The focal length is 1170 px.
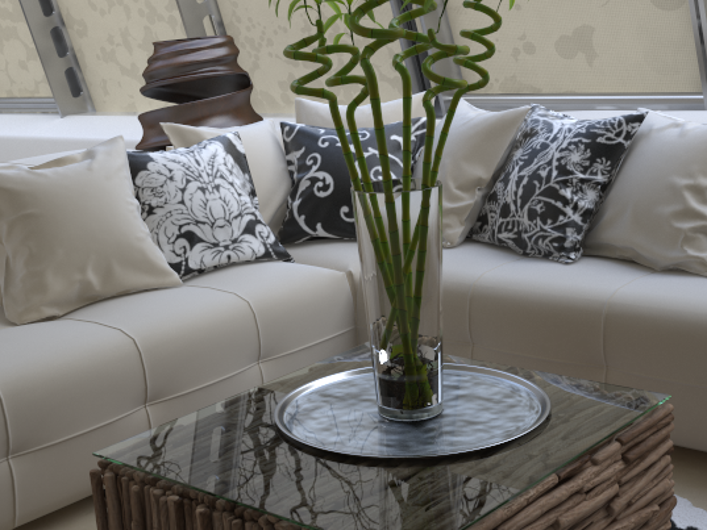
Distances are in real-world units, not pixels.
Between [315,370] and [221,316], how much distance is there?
1.99 feet

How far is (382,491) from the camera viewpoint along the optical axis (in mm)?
2266

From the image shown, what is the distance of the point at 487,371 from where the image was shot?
2.91 m

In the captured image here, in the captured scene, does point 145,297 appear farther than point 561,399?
Yes

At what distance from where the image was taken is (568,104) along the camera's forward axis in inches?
217

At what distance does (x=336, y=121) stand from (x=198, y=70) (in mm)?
3299

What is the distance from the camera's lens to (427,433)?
255 cm

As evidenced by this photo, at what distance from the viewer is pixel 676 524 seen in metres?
3.00

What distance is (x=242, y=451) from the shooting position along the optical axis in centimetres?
250

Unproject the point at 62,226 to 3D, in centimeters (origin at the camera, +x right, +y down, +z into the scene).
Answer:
(-90, -12, 355)

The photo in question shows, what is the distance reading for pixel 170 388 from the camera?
3365mm

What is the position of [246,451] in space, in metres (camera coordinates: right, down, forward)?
(-0.23, 0.39, 2.50)

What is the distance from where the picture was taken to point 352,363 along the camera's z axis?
3.05 m

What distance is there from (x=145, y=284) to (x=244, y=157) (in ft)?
2.51

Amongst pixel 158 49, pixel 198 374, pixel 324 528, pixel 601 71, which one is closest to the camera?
pixel 324 528

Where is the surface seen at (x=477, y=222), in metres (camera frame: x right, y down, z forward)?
(0.43, -0.15, 4.12)

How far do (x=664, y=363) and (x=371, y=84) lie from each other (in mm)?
1340

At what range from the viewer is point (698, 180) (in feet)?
11.6

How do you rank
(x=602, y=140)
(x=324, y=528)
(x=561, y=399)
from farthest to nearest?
(x=602, y=140) → (x=561, y=399) → (x=324, y=528)

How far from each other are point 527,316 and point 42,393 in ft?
4.69

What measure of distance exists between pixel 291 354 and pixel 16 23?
5.27 m

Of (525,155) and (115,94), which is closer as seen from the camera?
(525,155)

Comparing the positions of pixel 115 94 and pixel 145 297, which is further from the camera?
pixel 115 94
